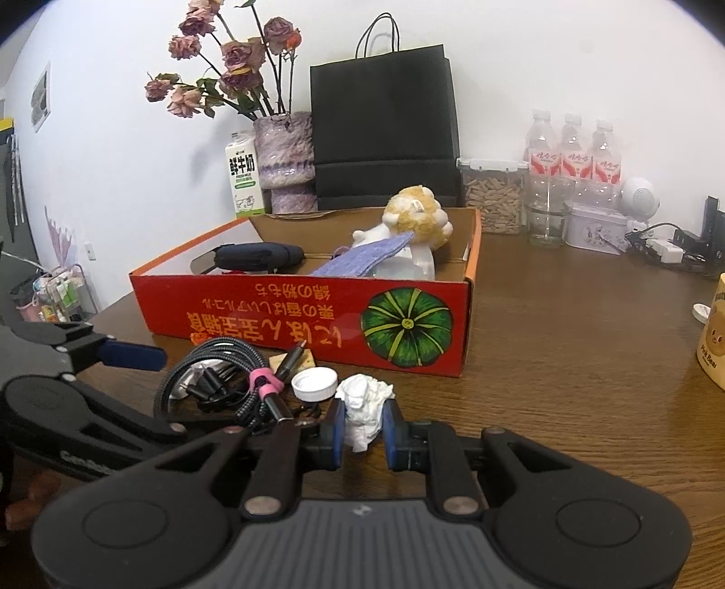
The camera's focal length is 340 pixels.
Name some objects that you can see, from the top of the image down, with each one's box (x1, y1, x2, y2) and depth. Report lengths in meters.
black paper bag: [311, 45, 459, 164]; 0.464 m
clear plastic bottle: [524, 110, 566, 247]; 0.455 m
flower vase: [253, 111, 317, 213]; 0.558 m
white bottle cap: [565, 113, 582, 126]; 0.430 m
clear plastic bottle: [585, 120, 621, 209]; 0.449 m
milk carton: [226, 132, 265, 218]; 0.637 m
clear plastic food container: [458, 159, 528, 235]; 0.484 m
plush toy: [382, 185, 453, 251]; 0.298 m
red cardboard box: [130, 208, 481, 376]; 0.209 m
coiled black cable: [153, 337, 269, 430]; 0.220 m
white bottle cap: [291, 367, 338, 403]; 0.214 m

